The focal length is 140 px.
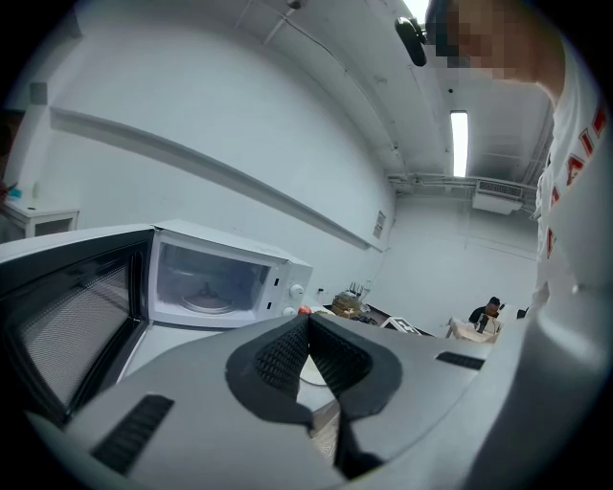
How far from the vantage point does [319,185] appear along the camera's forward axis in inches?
66.37

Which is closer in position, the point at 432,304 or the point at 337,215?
the point at 337,215

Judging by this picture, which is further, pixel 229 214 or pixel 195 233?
pixel 229 214

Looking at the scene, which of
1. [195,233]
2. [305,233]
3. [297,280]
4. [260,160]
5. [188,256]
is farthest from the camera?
[305,233]

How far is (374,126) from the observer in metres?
1.784

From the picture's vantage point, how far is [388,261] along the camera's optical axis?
325.9cm

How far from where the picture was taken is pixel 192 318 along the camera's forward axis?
0.295m

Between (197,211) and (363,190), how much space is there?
236.8cm

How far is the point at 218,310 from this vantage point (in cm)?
35.9

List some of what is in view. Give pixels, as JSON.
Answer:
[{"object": "open door", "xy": [68, 325]}]

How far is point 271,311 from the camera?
41.4cm

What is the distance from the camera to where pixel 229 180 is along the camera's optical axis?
1206 millimetres

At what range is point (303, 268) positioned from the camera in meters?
0.418

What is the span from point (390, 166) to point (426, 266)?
2.280 m

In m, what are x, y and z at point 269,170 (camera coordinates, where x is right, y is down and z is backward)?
(-0.348, -0.713, -1.279)

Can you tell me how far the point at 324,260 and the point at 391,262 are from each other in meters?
2.035

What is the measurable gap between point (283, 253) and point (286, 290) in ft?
0.545

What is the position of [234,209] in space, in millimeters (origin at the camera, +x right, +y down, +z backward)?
(-694, -347, -1298)
